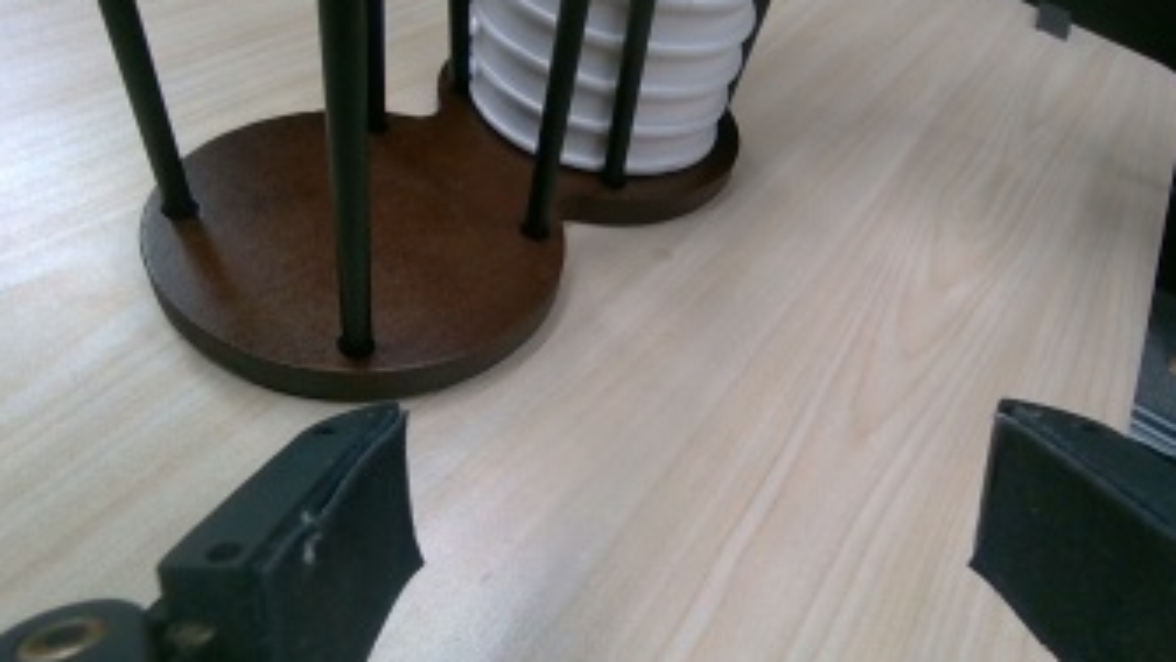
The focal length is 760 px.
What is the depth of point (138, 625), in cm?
6.2
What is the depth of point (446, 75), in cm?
25.8
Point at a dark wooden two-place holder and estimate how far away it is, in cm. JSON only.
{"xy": [358, 246], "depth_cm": 14.9}
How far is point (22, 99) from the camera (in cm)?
22.0
